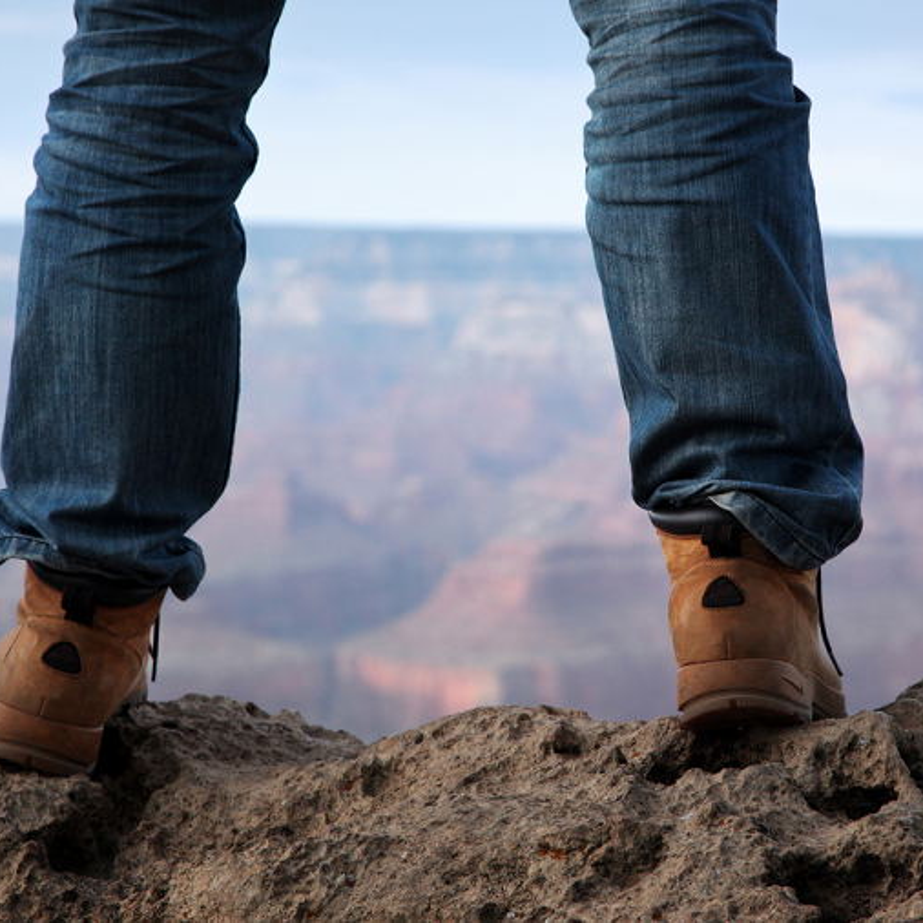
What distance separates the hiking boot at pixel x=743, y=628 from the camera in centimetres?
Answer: 92.9
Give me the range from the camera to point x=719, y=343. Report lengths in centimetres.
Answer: 90.4
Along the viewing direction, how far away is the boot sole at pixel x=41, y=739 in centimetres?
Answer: 105.4
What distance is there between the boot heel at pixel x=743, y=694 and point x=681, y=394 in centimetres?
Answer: 18.0
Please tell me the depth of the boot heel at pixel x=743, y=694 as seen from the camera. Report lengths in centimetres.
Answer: 93.7
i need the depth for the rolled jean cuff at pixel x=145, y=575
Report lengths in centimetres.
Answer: 100.3
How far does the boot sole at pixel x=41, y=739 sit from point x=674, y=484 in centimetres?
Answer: 46.3
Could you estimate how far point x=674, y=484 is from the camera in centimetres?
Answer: 92.9
